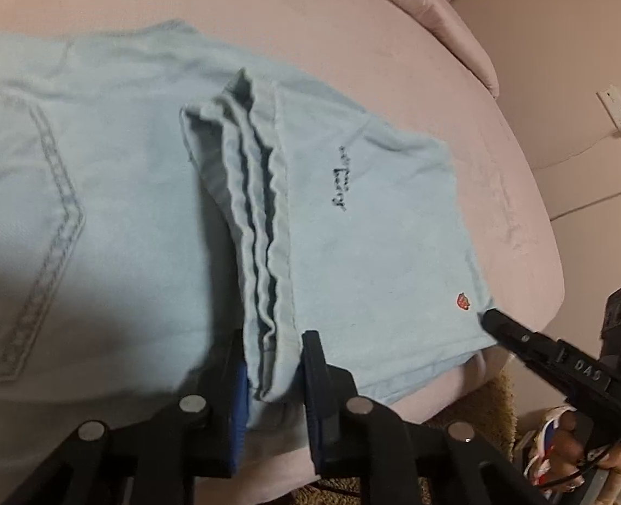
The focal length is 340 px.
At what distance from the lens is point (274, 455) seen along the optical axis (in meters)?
0.109

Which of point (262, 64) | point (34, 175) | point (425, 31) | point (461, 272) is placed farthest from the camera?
point (425, 31)

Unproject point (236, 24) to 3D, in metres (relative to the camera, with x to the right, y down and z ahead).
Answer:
(-0.046, -0.152, 0.182)

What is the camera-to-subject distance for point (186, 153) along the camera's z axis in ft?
0.411

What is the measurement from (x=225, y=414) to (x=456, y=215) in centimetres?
22.5

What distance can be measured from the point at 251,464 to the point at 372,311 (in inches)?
3.44

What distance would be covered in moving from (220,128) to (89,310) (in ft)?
0.271

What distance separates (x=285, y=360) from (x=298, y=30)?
0.253 m

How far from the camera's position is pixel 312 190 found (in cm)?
15.5

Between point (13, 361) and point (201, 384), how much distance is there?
58mm

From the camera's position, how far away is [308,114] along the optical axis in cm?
17.0

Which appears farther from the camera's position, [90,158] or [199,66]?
[199,66]

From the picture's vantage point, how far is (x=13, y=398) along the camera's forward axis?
5.9 centimetres

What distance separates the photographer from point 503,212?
15.22 inches

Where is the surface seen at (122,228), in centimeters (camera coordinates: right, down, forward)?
(-6.3, -0.8, 10.0)

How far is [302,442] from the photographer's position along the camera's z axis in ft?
0.378

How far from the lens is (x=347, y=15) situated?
32.8 cm

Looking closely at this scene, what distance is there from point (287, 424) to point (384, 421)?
2.24 inches

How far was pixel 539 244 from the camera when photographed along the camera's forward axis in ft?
1.677

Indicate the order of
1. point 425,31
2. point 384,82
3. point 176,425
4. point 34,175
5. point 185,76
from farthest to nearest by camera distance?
point 425,31 → point 384,82 → point 185,76 → point 34,175 → point 176,425

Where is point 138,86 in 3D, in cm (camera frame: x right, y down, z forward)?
(-7.3, -7.3, 11.9)

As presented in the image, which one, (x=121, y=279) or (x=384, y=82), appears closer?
(x=121, y=279)

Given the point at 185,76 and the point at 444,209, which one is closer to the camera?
the point at 185,76
